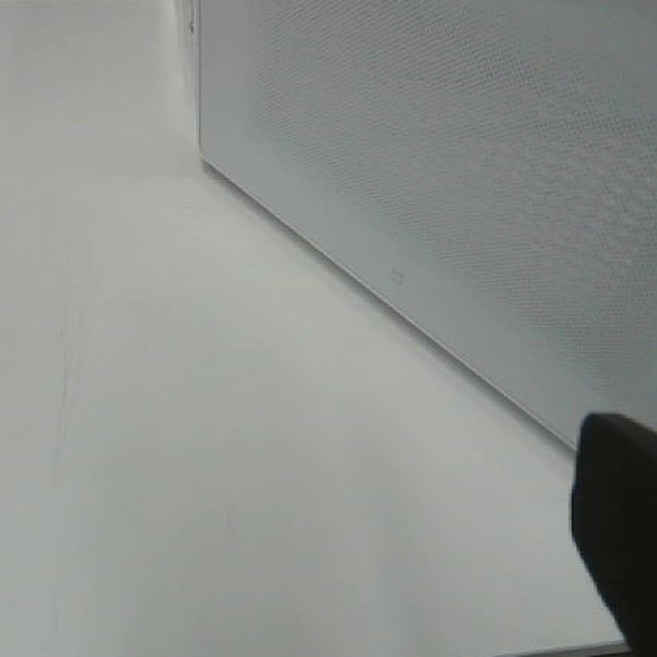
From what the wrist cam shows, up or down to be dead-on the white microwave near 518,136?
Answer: up
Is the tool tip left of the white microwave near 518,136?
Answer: yes
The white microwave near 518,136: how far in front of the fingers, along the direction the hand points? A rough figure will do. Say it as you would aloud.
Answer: twenty-three centimetres
